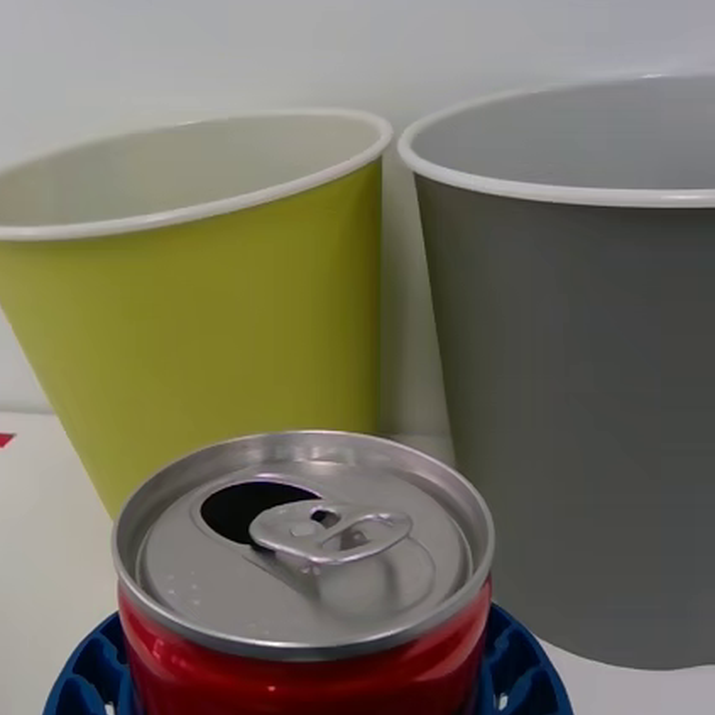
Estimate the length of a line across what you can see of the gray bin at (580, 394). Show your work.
Physical size: about 27.8 cm
Opposite edges: (556, 88), (556, 646)
Size in the image = 646 - 88 = 558 px
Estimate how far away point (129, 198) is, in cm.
40.4
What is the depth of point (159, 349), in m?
0.27
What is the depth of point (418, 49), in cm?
35.4
